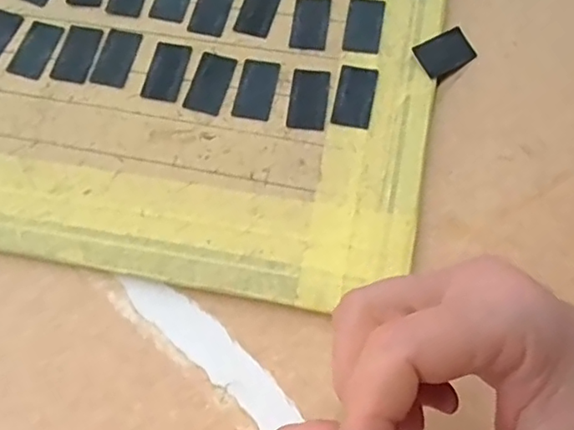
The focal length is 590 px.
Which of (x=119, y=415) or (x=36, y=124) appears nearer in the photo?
(x=119, y=415)

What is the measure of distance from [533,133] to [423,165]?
0.248 ft

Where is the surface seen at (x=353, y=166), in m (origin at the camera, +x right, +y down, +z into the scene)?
(0.039, -0.029, 0.349)

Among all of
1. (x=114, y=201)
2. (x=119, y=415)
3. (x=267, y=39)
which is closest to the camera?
(x=119, y=415)

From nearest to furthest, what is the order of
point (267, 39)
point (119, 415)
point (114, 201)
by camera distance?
point (119, 415), point (114, 201), point (267, 39)

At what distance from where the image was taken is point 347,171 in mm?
348

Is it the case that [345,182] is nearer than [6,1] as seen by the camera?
Yes

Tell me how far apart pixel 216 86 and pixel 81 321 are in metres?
0.164

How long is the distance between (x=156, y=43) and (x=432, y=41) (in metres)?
0.178

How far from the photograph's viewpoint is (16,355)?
1.081 ft

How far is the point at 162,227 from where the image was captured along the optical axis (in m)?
0.341

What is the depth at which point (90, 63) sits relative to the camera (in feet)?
1.260

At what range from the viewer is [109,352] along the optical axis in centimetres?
32.7

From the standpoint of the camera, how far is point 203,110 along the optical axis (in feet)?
1.210

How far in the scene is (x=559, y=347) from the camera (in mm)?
184

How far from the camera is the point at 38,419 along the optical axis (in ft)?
1.043

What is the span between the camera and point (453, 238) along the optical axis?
341 mm

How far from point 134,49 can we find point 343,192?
0.552 feet

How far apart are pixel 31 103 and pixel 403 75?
235 mm

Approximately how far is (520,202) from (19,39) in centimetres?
33.6

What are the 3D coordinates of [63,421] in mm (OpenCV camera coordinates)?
(-120, 111, 317)

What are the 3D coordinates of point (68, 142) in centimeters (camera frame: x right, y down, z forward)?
(-13.4, -4.5, 36.4)
